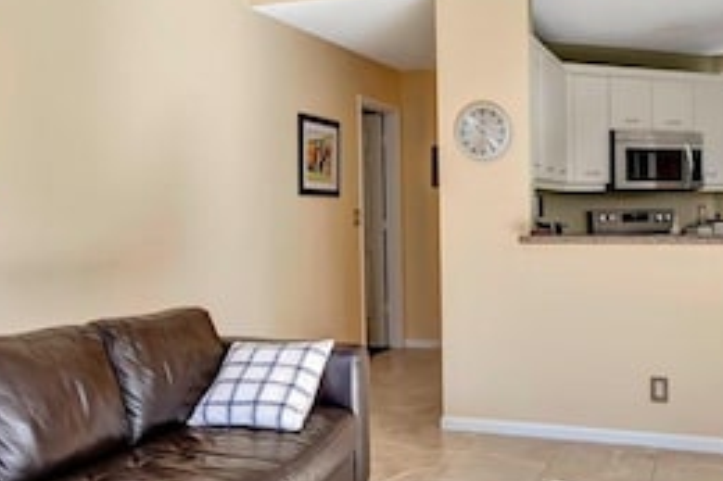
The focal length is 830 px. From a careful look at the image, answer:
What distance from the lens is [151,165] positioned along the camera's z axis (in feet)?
12.9

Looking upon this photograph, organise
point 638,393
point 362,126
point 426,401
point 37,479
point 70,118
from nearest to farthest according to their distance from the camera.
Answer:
1. point 37,479
2. point 70,118
3. point 638,393
4. point 426,401
5. point 362,126

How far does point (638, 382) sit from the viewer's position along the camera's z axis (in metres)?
4.09

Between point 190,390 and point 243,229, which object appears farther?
point 243,229

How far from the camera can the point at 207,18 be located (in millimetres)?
4372

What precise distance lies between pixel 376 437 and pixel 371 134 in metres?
3.29

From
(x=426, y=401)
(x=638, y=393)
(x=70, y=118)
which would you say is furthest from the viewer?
(x=426, y=401)

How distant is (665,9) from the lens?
4985 mm

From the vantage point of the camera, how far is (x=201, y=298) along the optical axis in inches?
170

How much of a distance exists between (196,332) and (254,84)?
2.11 m

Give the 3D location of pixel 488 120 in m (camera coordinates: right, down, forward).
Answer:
(0.67, -0.63, 4.34)

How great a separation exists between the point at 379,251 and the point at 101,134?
12.1ft

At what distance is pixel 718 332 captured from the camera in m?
3.96

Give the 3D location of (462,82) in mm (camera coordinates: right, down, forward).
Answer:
(541, -842, 4398)

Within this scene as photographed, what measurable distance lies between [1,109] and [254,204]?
190 cm

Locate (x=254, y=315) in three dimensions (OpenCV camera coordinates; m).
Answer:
(-0.62, 0.44, 4.83)

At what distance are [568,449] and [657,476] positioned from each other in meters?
0.54

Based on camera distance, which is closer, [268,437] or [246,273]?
[268,437]

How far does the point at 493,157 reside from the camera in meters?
4.34

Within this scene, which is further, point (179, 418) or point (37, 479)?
point (179, 418)

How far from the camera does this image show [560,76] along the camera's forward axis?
18.2 feet

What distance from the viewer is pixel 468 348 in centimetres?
441

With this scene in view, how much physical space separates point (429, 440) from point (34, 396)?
2319 mm
